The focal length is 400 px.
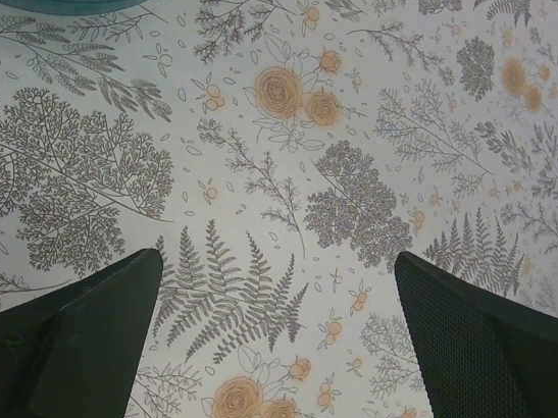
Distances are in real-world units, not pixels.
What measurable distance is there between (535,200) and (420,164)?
185 mm

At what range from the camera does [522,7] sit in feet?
1.415

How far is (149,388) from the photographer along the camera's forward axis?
26.9 centimetres

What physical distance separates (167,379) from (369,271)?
18.5cm

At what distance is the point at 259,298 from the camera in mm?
304

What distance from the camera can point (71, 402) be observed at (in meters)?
0.088

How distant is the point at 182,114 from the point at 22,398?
22.5cm

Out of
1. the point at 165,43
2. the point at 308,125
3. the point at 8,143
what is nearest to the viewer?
the point at 8,143

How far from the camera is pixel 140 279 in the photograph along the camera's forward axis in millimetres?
131

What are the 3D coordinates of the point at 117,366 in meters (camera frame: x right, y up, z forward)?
(-0.046, -0.045, 0.112)

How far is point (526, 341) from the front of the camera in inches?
2.78

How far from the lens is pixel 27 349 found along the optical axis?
0.073m

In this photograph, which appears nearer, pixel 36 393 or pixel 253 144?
pixel 36 393

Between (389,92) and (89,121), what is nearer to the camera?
(89,121)

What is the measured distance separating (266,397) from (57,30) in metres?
0.291

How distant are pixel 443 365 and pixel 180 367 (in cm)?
21.8

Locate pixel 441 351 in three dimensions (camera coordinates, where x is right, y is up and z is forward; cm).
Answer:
(4.4, -3.8, 10.7)

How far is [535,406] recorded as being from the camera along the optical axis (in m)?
0.068

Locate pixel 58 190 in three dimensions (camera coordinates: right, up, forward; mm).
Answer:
(-134, 11, 241)

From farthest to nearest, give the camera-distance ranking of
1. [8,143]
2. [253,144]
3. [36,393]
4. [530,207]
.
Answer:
1. [530,207]
2. [253,144]
3. [8,143]
4. [36,393]

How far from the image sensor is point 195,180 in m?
0.278

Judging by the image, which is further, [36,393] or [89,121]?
[89,121]

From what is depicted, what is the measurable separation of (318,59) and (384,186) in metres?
0.121
